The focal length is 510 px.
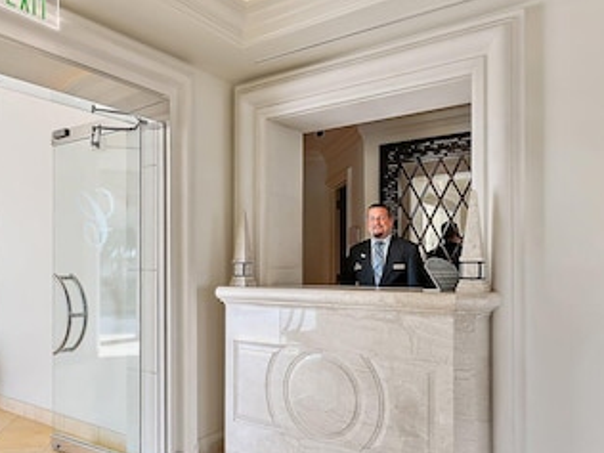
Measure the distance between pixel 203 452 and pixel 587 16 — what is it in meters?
3.22

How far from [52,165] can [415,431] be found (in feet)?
10.7

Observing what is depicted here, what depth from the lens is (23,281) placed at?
4007 millimetres

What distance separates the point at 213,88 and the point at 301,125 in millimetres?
655

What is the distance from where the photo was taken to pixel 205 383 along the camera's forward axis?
326cm

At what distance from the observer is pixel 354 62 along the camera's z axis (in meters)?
3.13

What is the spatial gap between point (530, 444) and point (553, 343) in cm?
52

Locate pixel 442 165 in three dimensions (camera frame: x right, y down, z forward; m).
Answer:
(1.28, -0.54, 4.90)

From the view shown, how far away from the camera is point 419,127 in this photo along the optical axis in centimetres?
494

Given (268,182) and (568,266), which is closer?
(568,266)

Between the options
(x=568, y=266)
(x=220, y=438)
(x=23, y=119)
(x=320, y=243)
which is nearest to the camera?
(x=568, y=266)

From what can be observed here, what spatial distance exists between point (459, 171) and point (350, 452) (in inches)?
119

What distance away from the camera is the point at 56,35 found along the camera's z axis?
247 cm

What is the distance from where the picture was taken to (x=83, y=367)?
3.47 m

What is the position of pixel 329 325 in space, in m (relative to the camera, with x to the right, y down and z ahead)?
(0.14, 0.55, 2.70)

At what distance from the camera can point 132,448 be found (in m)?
3.05

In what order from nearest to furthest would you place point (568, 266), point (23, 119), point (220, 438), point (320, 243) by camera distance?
point (568, 266), point (220, 438), point (23, 119), point (320, 243)

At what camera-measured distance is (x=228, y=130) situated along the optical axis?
358cm

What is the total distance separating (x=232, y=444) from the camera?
297 centimetres

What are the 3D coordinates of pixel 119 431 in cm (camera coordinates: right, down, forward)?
(-123, 138, 319)

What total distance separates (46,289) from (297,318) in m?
2.27

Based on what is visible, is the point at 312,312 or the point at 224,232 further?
the point at 224,232

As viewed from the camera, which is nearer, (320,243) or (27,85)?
(27,85)
